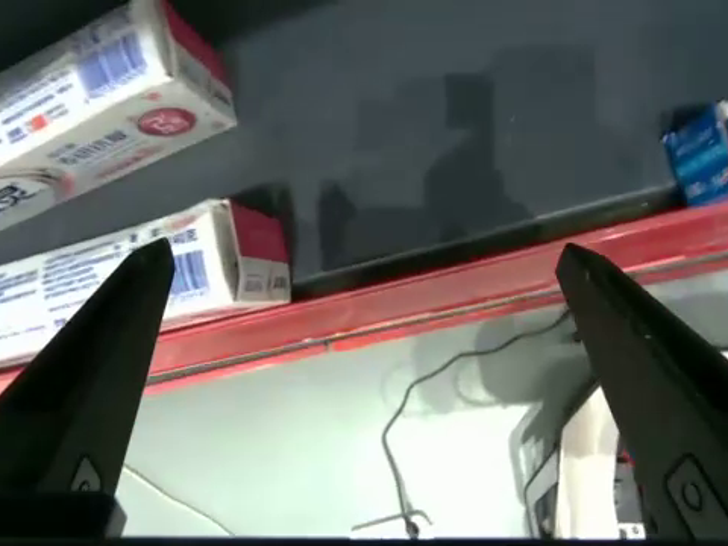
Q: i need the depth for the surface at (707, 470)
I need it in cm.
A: I'd estimate 8 cm.
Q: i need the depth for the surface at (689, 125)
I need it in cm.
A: I'd estimate 19 cm.
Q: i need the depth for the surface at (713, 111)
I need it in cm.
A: I'd estimate 18 cm.
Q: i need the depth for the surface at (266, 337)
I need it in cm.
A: I'd estimate 27 cm.
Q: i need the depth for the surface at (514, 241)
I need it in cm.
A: I'd estimate 23 cm.
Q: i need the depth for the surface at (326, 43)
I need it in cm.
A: I'd estimate 25 cm.
